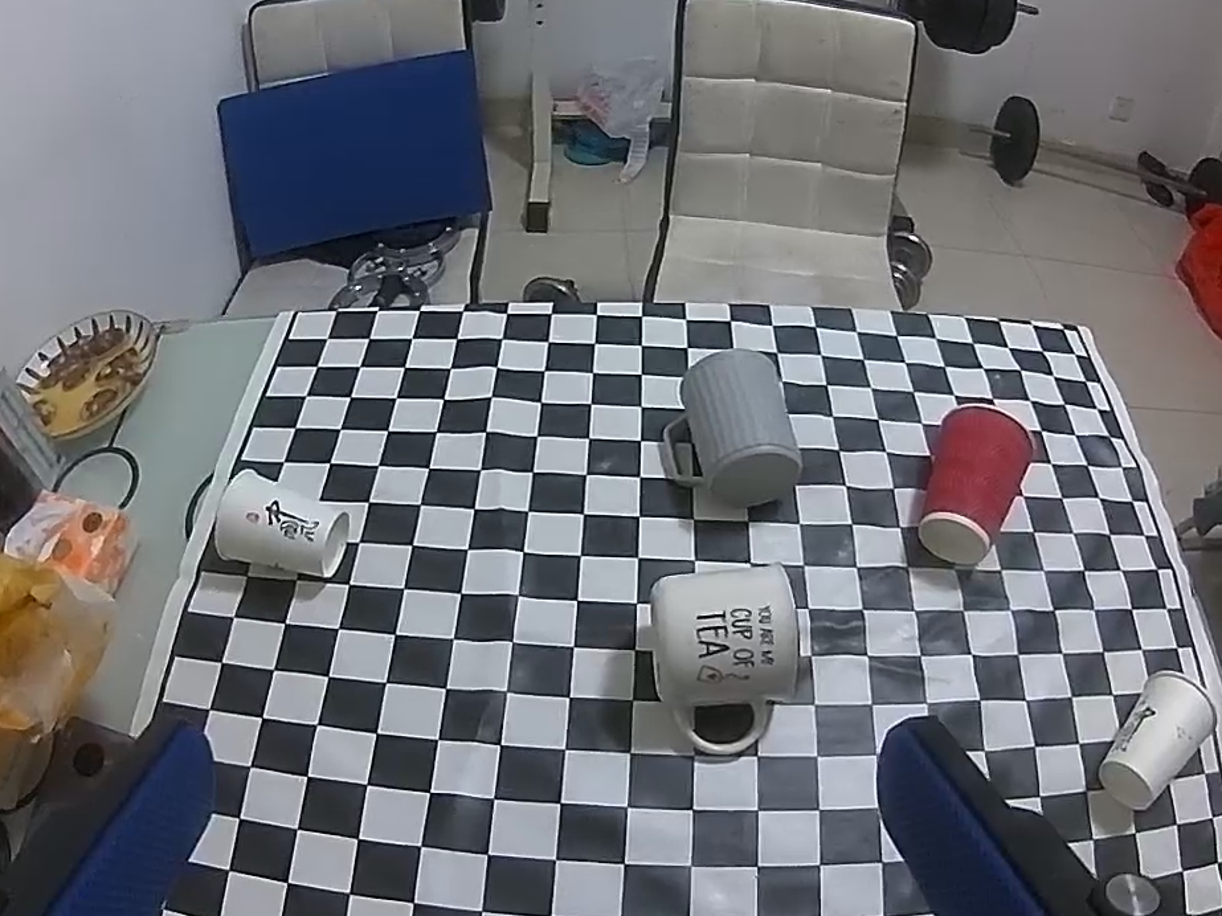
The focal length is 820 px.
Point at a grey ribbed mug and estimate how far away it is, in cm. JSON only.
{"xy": [736, 430], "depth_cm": 61.3}
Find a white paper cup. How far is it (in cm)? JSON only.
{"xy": [1171, 718], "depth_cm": 44.6}
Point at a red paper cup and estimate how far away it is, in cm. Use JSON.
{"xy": [980, 461], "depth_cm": 58.4}
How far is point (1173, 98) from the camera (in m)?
2.038
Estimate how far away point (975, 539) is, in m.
0.569
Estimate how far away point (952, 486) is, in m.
0.585
